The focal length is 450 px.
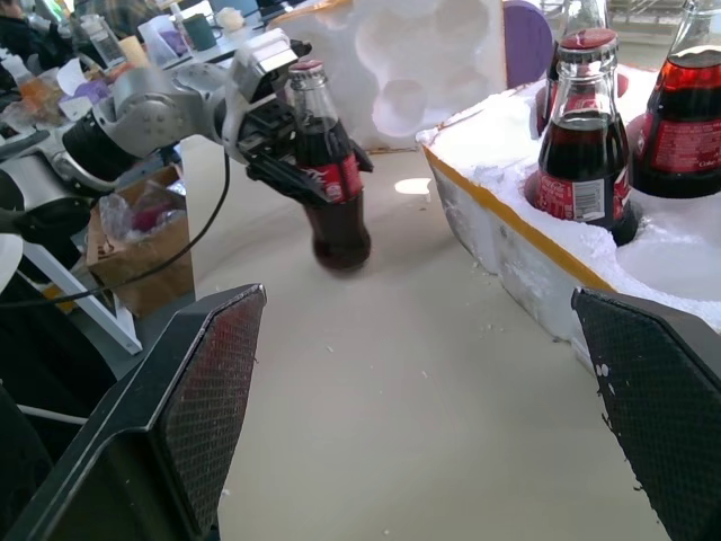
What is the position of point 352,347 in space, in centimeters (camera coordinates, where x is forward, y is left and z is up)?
(36.2, 0.2, -6.4)

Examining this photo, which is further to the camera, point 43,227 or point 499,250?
point 43,227

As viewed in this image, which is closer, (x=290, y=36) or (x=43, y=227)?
(x=43, y=227)

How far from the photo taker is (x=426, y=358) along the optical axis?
33.6cm

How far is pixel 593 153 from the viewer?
0.791 feet

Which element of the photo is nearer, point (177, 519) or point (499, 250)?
point (177, 519)

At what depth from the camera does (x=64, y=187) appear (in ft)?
1.31

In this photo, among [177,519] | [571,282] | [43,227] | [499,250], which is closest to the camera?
[177,519]

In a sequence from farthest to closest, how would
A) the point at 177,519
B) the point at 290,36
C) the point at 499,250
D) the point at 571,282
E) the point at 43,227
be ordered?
the point at 290,36 > the point at 43,227 > the point at 499,250 > the point at 571,282 > the point at 177,519

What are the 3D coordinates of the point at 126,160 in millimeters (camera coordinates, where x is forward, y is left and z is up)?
(409, 211, 101)

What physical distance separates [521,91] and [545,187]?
0.489 ft

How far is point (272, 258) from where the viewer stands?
47.9cm

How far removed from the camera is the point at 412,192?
1.632ft

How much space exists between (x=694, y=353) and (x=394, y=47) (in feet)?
1.58

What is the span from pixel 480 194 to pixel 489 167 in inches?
0.79

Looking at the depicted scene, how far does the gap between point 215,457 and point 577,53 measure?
0.24 meters

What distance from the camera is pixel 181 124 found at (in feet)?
1.30

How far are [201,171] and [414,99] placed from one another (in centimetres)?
35.7

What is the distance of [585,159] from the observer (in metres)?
0.24

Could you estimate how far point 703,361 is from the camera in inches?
2.49

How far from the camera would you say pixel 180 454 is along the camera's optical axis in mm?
61

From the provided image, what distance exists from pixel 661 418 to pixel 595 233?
195mm

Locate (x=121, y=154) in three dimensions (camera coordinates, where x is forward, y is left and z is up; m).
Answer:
(0.402, 0.213, 0.104)
